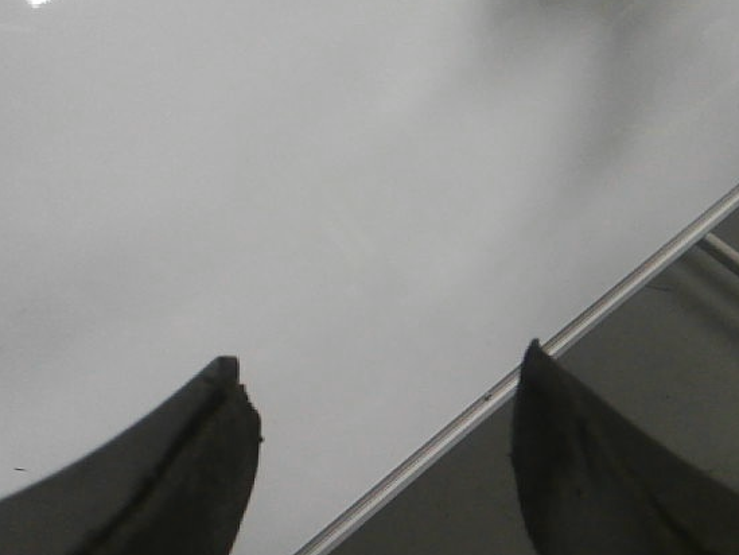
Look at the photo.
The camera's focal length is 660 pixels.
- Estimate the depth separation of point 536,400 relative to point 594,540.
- 0.023 m
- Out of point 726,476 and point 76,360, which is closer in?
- point 76,360
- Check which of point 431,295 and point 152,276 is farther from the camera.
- point 431,295
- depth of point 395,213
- 0.386 m
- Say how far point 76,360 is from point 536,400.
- 0.275 m
